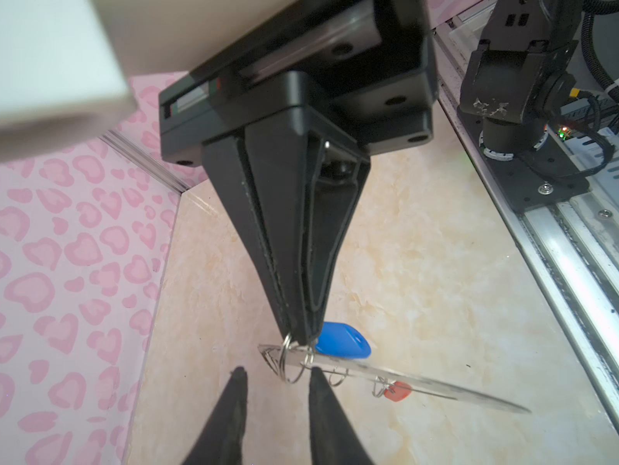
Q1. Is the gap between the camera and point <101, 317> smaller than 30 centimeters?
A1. No

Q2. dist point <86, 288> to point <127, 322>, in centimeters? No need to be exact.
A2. 12 centimeters

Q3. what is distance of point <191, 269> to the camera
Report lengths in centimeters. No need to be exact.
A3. 62 centimeters

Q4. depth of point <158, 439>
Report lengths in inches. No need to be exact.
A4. 18 inches

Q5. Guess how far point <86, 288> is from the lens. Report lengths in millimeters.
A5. 510 millimeters

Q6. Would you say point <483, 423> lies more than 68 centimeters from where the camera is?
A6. No

